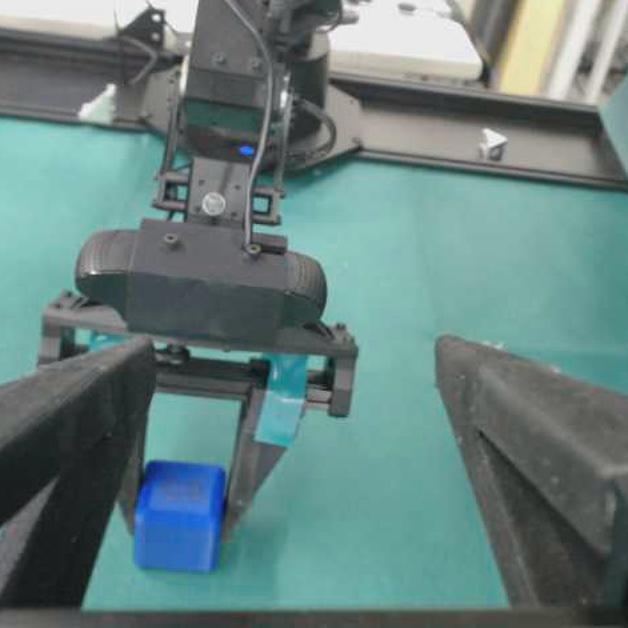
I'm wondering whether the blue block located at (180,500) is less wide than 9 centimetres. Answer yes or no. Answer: yes
